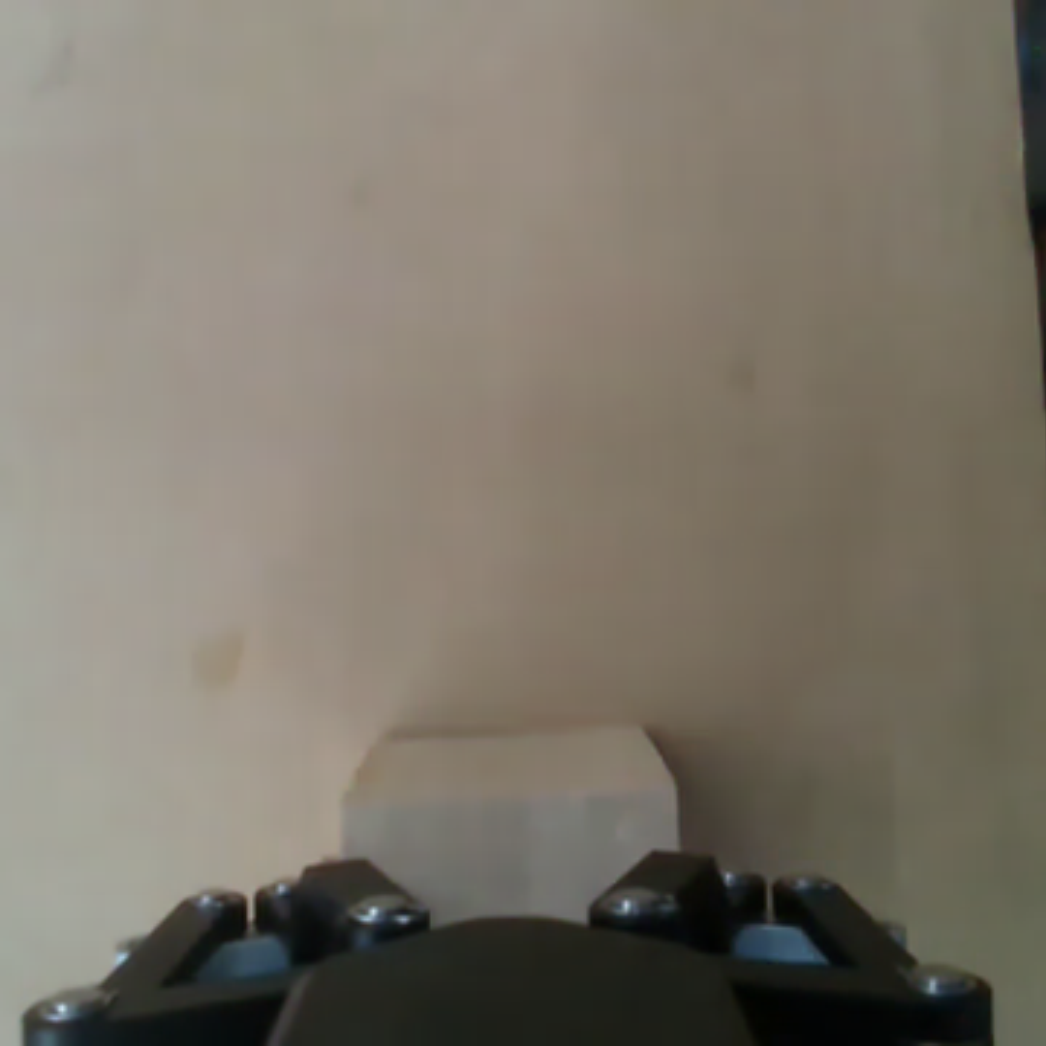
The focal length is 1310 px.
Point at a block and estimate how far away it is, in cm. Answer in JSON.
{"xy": [507, 823], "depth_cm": 19.7}
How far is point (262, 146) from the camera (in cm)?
28.7
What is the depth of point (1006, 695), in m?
0.299
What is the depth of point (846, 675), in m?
0.297
